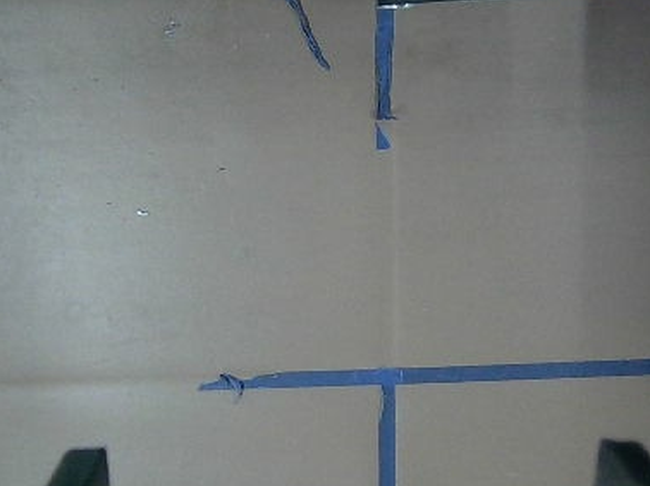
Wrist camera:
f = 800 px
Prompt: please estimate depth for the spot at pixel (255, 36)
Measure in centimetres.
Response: ~43 cm

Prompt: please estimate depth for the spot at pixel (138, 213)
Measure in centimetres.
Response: ~46 cm

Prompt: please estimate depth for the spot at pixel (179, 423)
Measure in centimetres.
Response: ~49 cm

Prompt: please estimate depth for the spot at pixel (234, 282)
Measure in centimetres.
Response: ~47 cm

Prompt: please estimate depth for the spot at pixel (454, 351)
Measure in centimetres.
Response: ~49 cm

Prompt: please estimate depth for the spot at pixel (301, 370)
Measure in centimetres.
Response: ~49 cm

